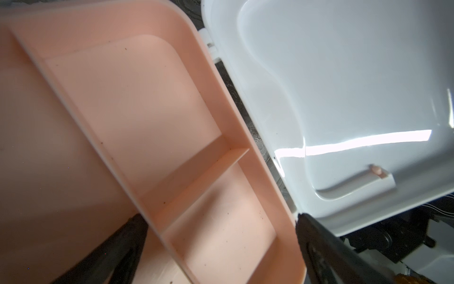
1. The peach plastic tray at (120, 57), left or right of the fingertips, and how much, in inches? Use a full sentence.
The lateral shift required before the jaws line up with the peach plastic tray at (120, 57) is 2.5 inches to the left.
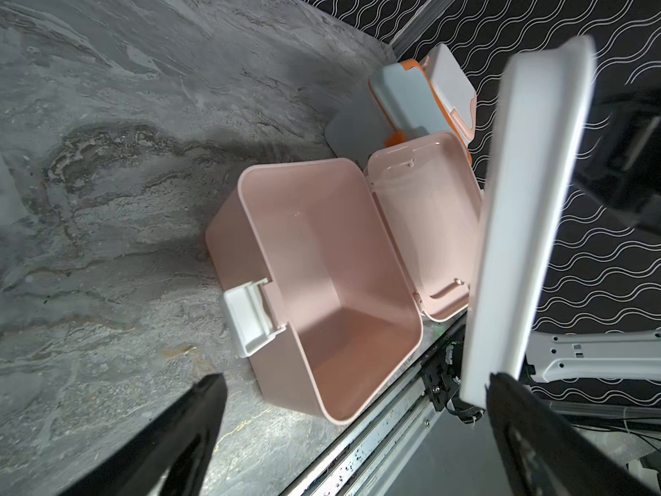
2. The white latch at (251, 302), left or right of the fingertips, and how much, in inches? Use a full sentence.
The lateral shift required before the jaws line up with the white latch at (251, 302) is 3.1 inches to the left.
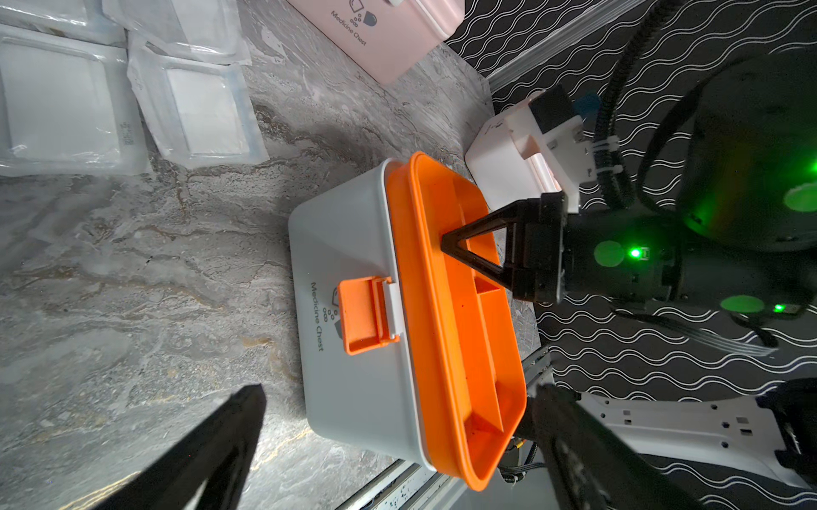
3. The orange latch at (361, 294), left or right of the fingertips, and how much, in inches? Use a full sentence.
The lateral shift required before the jaws line up with the orange latch at (361, 294) is 1.1 inches to the left.
